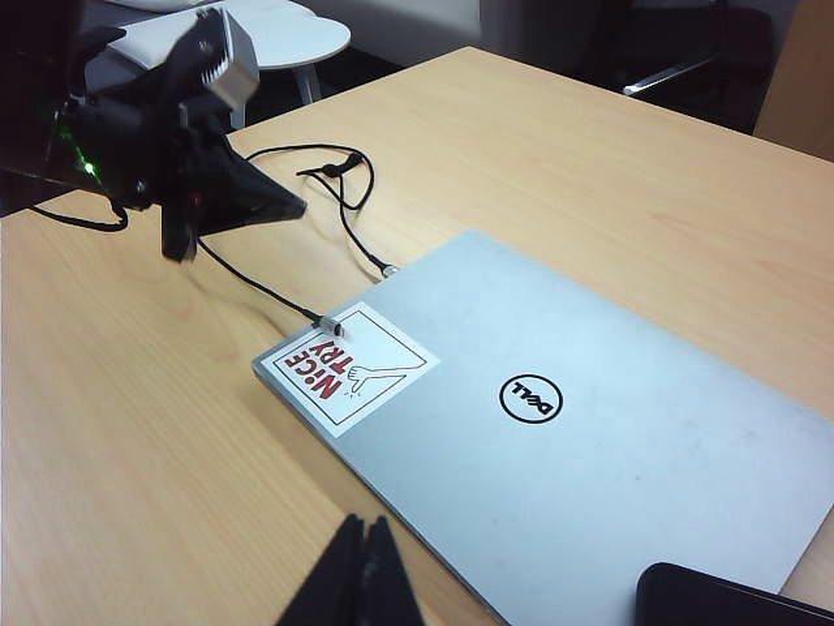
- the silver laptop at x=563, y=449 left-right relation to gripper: Right
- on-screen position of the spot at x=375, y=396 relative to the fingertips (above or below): Above
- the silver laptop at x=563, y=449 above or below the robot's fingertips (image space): Above
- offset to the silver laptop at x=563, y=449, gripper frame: 0.088 m right, 0.173 m down, 0.198 m forward
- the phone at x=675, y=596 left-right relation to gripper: Right
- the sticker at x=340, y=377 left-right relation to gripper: Left
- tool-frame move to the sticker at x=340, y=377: 0.053 m left, 0.166 m down, 0.255 m forward
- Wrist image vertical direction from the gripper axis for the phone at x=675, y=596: Down
